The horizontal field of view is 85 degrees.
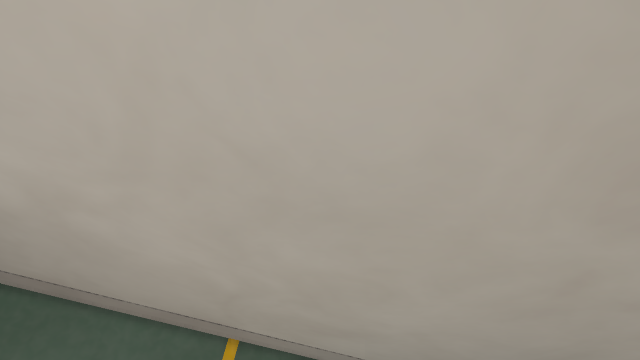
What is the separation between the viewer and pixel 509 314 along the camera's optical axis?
0.971 metres

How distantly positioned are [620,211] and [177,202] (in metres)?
0.837

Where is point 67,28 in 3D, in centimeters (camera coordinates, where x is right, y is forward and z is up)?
(-34.0, 47.5, 20.4)

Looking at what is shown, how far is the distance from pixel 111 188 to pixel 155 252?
11.78 inches

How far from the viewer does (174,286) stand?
47.39 inches

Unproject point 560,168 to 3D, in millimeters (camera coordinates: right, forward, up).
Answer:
(365, 535, 17)

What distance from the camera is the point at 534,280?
807mm

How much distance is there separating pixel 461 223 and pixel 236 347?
1.318 meters

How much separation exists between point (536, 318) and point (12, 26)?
1268 mm

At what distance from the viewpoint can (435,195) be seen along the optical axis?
0.628 m

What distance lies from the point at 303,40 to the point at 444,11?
16.5 cm

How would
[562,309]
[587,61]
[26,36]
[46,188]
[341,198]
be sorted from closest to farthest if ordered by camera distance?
1. [587,61]
2. [26,36]
3. [341,198]
4. [46,188]
5. [562,309]

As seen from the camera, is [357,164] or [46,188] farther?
[46,188]

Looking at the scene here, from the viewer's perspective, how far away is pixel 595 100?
440 mm

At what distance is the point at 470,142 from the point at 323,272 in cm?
56.0

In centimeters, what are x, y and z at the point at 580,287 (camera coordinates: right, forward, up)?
(59.1, 80.1, -24.4)

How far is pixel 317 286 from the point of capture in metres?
1.020

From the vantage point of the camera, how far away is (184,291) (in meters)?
1.228

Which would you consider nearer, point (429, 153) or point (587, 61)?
point (587, 61)

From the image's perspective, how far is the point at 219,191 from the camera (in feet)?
2.362

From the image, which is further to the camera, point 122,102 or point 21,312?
point 21,312

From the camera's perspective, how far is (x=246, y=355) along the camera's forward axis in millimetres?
1602

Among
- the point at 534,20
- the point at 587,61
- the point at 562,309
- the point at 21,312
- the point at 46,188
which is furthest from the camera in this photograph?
the point at 21,312
